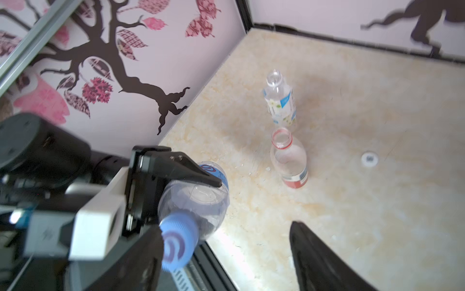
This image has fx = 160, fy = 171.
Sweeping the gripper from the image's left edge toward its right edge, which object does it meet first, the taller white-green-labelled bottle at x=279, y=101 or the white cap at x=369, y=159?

The taller white-green-labelled bottle

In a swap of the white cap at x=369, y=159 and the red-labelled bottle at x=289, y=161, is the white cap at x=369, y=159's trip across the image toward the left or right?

Left

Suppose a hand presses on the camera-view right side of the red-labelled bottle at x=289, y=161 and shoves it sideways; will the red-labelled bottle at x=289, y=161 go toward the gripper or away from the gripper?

Toward the gripper

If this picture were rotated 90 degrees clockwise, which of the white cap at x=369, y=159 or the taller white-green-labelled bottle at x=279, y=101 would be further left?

The white cap

